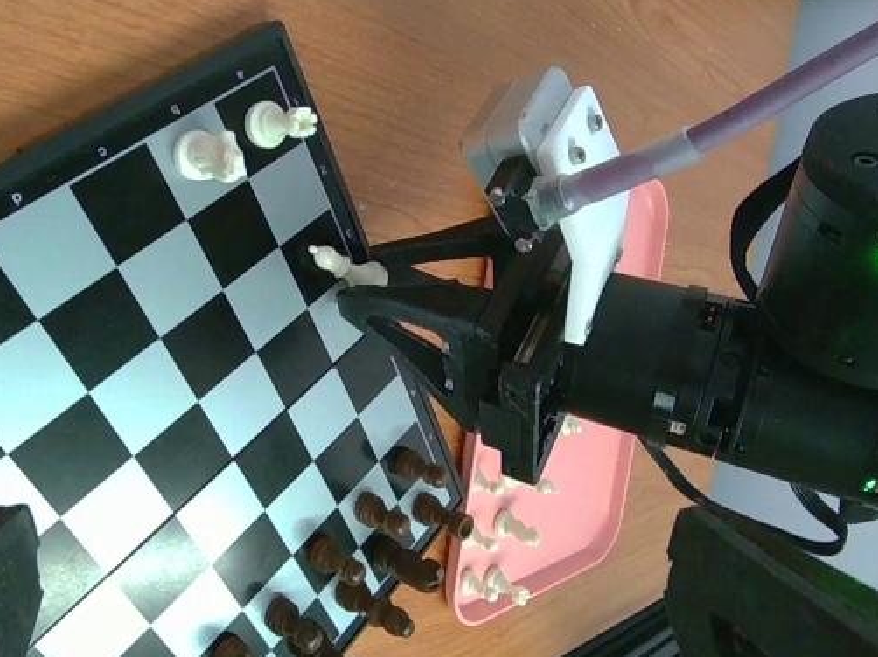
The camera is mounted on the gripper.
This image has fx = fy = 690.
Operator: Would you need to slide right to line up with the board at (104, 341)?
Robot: no
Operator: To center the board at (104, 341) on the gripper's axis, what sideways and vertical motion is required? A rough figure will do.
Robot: left: 9 centimeters, then down: 4 centimeters
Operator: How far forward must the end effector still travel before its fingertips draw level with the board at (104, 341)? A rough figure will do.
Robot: 14 centimeters
